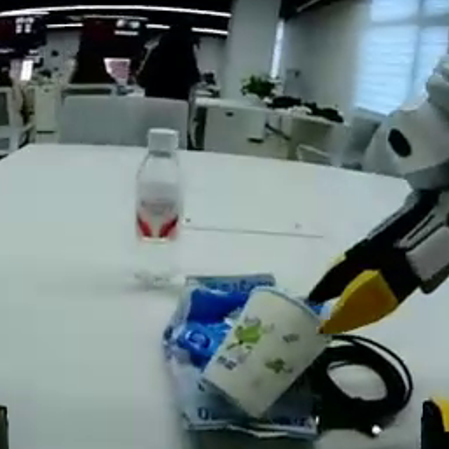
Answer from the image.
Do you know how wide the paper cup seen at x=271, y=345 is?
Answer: 3.3 inches
